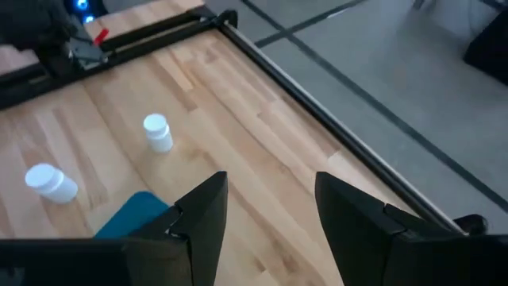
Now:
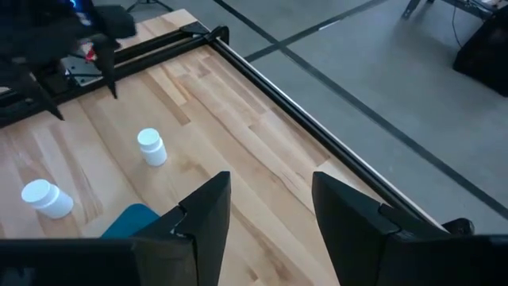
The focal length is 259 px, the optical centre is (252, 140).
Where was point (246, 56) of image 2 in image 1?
[254, 43]
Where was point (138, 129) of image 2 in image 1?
[144, 114]
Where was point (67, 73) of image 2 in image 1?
[70, 55]
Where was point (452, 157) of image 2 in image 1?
[458, 152]
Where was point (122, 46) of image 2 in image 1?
[126, 29]
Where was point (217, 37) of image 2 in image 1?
[226, 21]
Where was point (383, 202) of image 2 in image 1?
[394, 196]
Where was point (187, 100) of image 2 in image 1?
[194, 86]
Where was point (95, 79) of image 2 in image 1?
[100, 61]
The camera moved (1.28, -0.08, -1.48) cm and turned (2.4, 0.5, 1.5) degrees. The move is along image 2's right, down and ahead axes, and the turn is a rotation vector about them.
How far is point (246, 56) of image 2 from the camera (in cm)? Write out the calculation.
Match in image 1: (254, 43)
Lens distortion: small
Without the rotation = (254, 43) rotated by (-2.4, -0.5, -1.5) degrees = (249, 55)
Shift in x = 249 - 246 = 3 px, too small to triangulate
Depth by eye ≈ 208.8 cm
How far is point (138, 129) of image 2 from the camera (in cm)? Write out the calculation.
Match in image 1: (144, 114)
Lens distortion: small
Without the rotation = (144, 114) rotated by (-2.4, -0.5, -1.5) degrees = (141, 128)
Shift in x = 141 - 138 = 3 px, too small to triangulate
Depth by eye ≈ 53.2 cm
